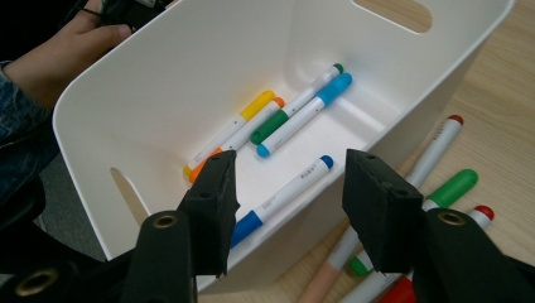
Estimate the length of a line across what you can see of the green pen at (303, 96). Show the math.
Real size ≈ 13.2 cm
Edges: (251, 142), (341, 64)
Apparent size = √((341 − 251)² + (142 − 64)²) = 119 px
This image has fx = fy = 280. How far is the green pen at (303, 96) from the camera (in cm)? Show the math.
Depth = focal length × real size / apparent size = 280 × 13.2 / 119 = 31.1 cm
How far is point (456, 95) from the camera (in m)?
0.281
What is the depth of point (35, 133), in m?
0.329
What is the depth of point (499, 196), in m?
0.233
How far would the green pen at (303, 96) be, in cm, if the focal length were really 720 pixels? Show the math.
Depth = focal length × real size / apparent size = 720 × 13.2 / 119 = 79.9 cm
